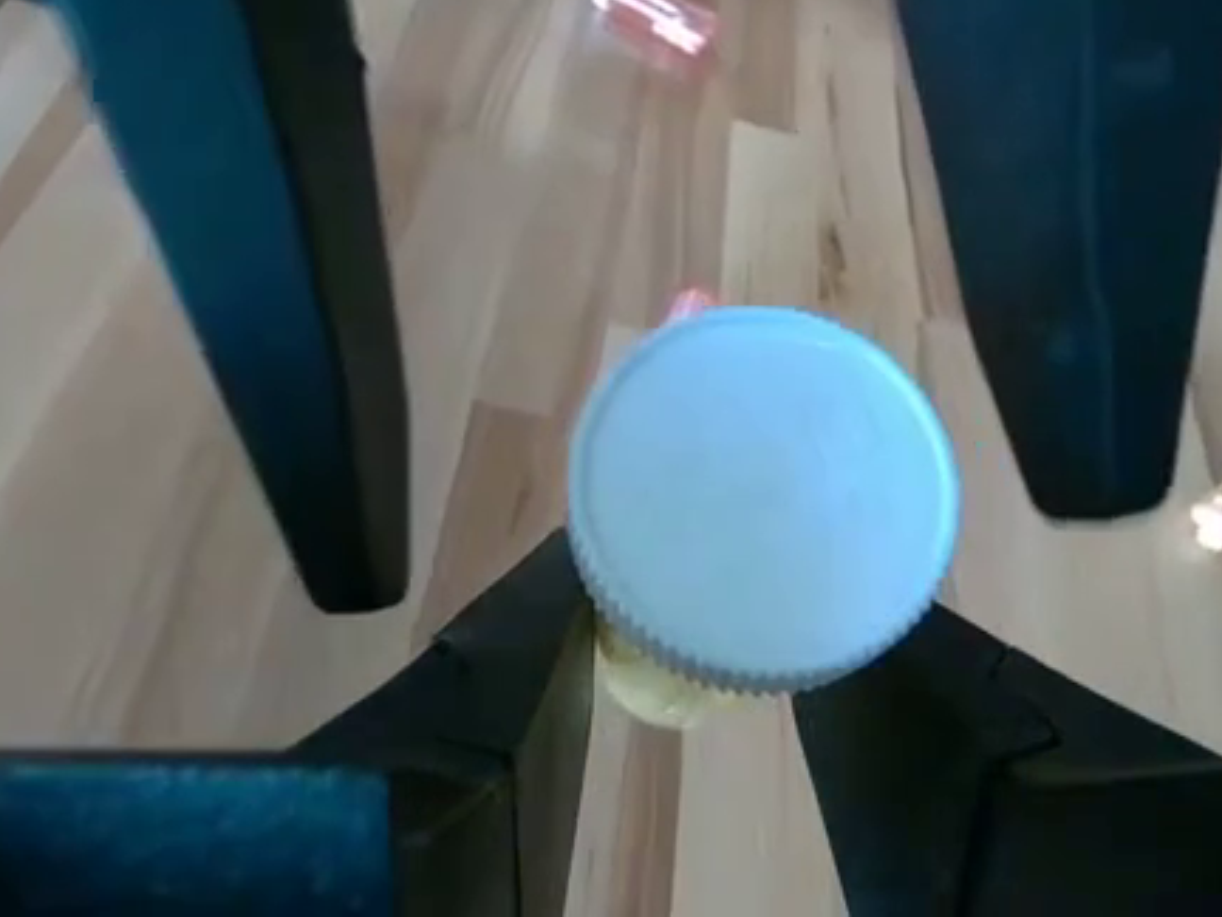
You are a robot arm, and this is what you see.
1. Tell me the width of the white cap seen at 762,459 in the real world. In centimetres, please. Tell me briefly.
2.9 centimetres
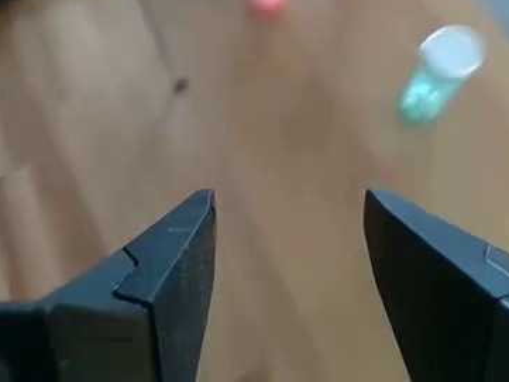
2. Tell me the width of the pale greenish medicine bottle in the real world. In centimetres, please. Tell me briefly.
2.3 centimetres
